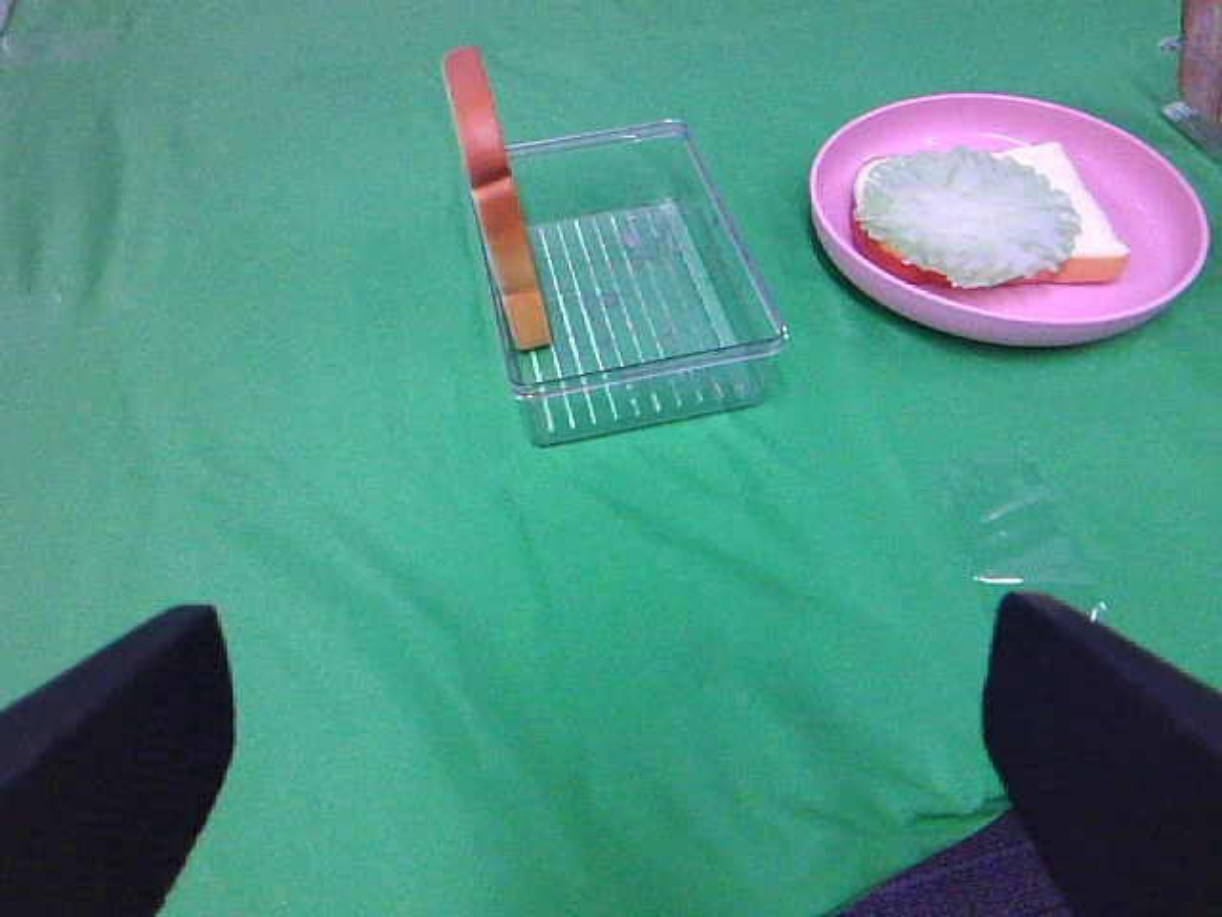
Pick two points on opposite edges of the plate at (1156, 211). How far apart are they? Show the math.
Physical size: about 21.0 cm
Edge pixels: (814, 219), (1205, 219)
Apparent size = 1205 - 814 = 391 px
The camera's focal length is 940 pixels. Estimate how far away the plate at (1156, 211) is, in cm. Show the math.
Depth = focal length * physical size / apparent size = 940 * 21.0 / 391 = 50.5 cm
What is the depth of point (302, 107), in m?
0.667
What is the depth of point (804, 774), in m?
0.355
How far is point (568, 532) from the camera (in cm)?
42.8
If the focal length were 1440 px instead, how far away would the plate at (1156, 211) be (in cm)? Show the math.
Depth = focal length * physical size / apparent size = 1440 * 21.0 / 391 = 77.3 cm
